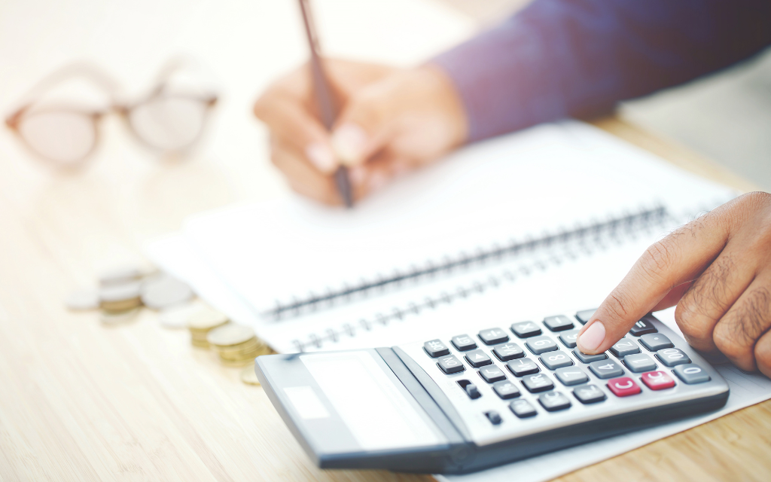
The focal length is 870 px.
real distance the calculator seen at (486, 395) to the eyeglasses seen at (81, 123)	36.0cm.
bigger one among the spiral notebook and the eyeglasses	The spiral notebook.
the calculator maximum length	16.3cm.
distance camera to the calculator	32.2cm.
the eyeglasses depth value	56.1cm.
